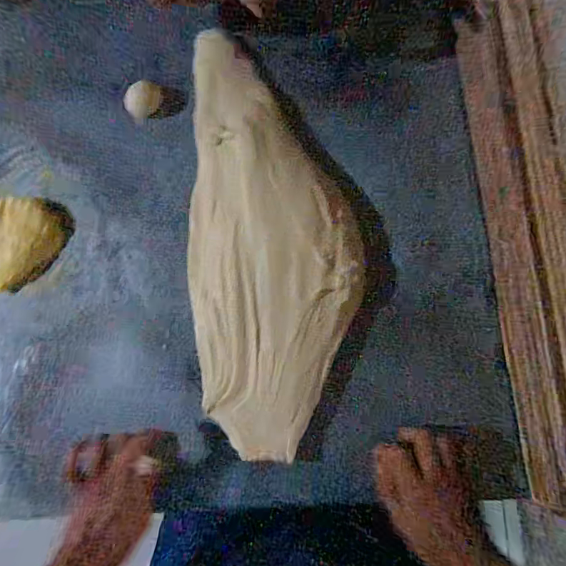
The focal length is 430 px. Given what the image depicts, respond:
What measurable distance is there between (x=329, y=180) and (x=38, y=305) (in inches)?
14.45

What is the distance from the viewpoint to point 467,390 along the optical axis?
0.468 meters

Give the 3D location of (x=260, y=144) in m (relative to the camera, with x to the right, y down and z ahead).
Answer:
(-0.026, -0.157, 0.478)

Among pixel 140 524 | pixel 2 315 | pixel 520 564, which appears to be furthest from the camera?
pixel 2 315

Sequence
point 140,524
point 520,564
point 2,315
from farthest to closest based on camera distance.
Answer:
point 2,315 → point 140,524 → point 520,564

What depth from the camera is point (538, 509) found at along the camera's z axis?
0.404 meters

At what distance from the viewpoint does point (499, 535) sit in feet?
1.370

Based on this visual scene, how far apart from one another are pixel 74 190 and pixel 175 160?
127 mm

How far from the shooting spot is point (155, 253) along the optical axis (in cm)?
50.5

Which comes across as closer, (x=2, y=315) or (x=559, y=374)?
(x=559, y=374)

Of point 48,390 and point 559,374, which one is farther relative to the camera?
point 48,390

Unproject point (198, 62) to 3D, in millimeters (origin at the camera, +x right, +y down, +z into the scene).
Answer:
(-105, -274, 519)

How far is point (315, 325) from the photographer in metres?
0.459

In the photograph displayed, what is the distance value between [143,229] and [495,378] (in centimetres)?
42.6

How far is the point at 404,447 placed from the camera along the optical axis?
1.550ft

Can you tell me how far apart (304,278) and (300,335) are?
0.060m

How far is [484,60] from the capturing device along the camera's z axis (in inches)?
19.07

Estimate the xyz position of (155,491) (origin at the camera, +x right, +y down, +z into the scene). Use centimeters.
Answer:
(-13.5, 21.7, 45.3)

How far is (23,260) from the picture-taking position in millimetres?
490

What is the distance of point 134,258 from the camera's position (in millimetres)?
504

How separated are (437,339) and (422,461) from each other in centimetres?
13.0

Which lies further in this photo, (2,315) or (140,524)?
(2,315)

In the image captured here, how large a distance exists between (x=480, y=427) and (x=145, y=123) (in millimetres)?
515
